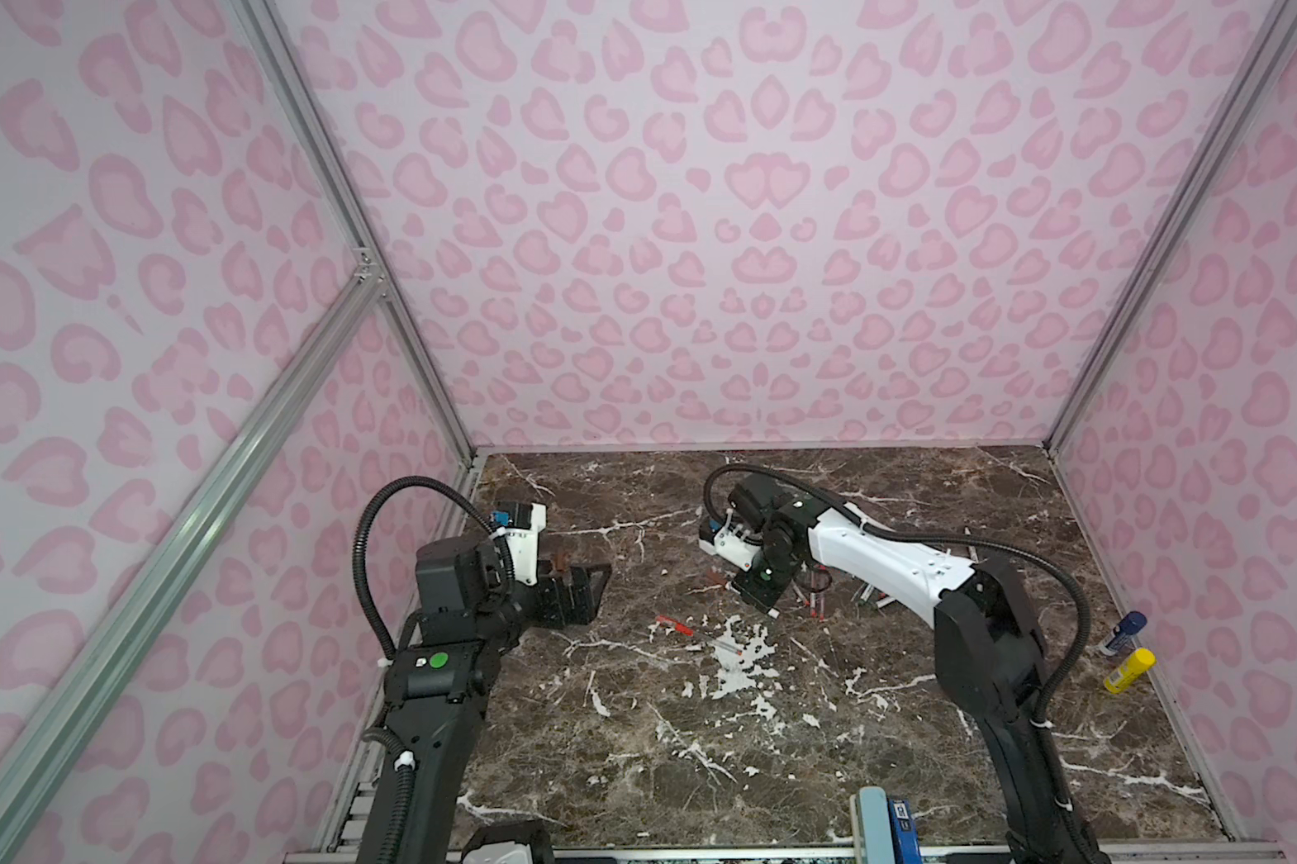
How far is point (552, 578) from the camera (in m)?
0.669
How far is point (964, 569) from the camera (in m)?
0.584
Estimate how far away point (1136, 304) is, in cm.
99.4
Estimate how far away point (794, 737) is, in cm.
87.0
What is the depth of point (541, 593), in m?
0.681
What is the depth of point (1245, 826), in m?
0.833
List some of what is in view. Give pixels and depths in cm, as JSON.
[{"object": "red pen lying alone", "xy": [662, 619], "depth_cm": 98.7}]
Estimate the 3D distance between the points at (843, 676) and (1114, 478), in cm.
62.2
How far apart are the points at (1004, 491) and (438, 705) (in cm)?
101.8
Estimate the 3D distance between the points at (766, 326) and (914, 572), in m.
0.605
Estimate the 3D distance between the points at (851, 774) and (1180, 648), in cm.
55.5
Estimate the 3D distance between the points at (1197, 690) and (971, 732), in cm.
35.8
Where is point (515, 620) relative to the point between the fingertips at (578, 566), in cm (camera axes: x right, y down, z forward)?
-3.3, 4.3, -13.4
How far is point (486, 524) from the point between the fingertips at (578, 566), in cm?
15.5
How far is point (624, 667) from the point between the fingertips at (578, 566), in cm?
23.7
